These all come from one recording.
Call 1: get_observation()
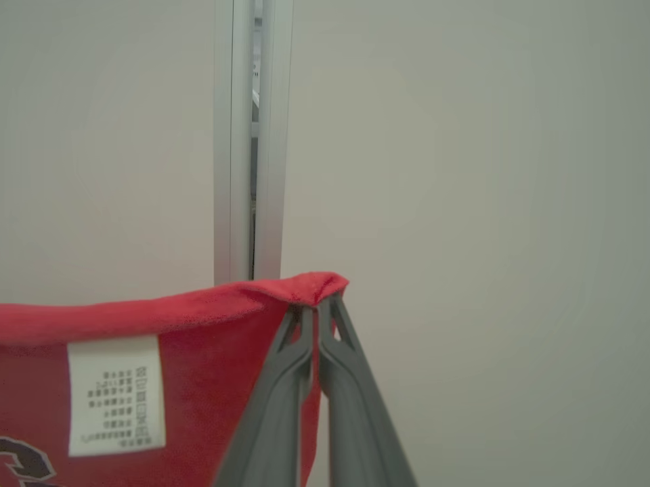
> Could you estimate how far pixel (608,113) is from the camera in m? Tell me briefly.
That's 0.306 m.
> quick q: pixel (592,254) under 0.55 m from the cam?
Yes.
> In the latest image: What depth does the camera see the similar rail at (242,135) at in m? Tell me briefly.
I'd estimate 0.339 m.
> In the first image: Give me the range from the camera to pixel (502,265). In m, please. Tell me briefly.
About 0.336 m from the camera.
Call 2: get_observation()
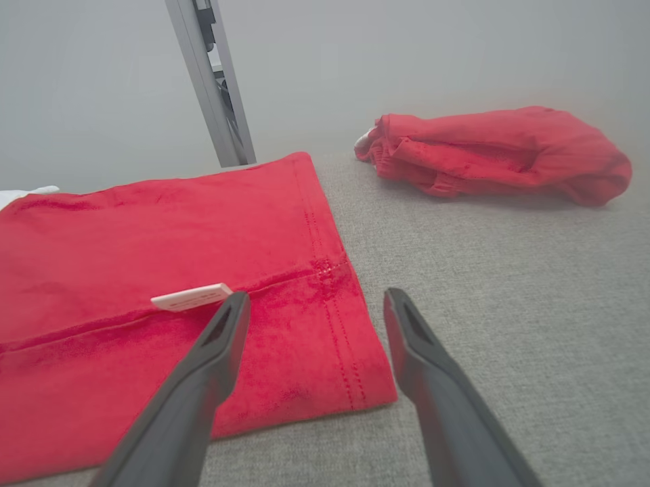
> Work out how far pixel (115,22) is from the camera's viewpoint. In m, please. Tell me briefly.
Somewhere near 0.500 m.
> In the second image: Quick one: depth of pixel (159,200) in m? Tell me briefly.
The depth is 0.276 m.
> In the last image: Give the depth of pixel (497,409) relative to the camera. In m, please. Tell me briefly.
0.122 m.
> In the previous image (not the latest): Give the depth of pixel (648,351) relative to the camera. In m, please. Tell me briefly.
Depth: 0.322 m.
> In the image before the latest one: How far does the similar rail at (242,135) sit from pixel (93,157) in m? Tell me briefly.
roughly 0.164 m
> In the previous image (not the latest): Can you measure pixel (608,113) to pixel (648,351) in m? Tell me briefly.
Somewhere around 0.231 m.
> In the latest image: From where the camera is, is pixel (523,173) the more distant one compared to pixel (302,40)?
No.
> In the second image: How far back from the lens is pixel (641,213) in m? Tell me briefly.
Maybe 0.217 m.
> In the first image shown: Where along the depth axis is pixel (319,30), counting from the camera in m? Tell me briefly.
0.329 m, roughly.
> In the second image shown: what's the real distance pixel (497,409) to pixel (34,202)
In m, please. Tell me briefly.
About 0.360 m, straight-line.
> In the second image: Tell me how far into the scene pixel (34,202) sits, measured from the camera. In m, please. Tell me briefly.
That's 0.272 m.
